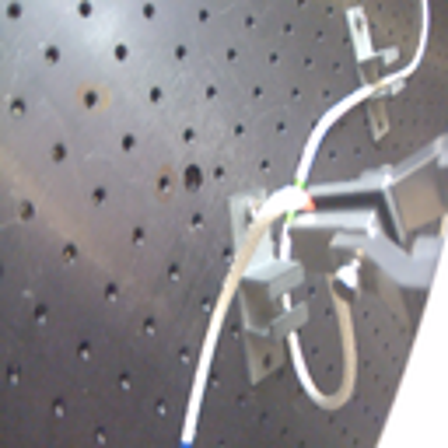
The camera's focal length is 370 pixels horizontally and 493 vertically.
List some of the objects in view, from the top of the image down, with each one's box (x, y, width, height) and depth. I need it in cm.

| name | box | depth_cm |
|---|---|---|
| metal bracket | [346, 7, 60, 133] | 28.4 |
| metal bracket | [231, 189, 77, 196] | 19.5 |

